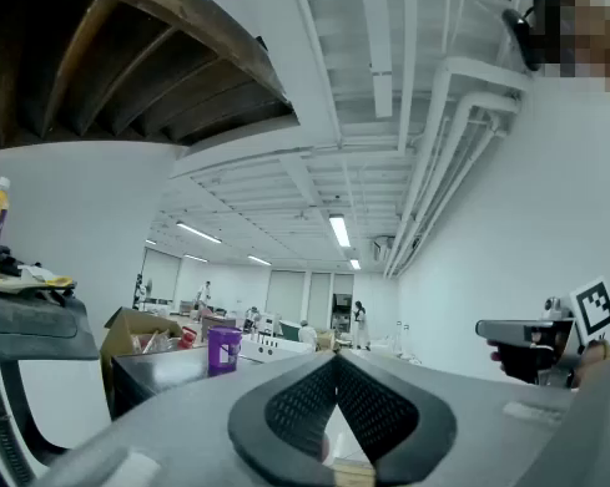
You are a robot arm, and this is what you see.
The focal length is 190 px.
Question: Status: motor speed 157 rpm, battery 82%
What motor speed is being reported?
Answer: 157 rpm

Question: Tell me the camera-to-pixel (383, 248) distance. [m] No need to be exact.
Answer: approx. 3.6 m

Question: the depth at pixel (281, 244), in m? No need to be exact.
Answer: approx. 5.1 m

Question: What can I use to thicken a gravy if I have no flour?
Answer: Cornstarch mixed with cold water

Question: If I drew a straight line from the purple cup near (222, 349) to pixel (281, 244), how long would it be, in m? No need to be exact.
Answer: approx. 4.4 m

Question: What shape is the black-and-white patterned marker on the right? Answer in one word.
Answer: Square

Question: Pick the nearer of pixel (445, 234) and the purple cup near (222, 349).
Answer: the purple cup near (222, 349)

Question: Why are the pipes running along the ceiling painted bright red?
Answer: The pipes along the ceiling are white, not red.

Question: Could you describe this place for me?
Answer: This is a wide-angle view of a large white room with exposed ceiling pipes and long bright lights. A dark gripper reaches over a grey surface in the foreground, with a cardboard box and a container off to the left. A few people are in the background, and the brown underside of what looks like a staircase curves overhead.

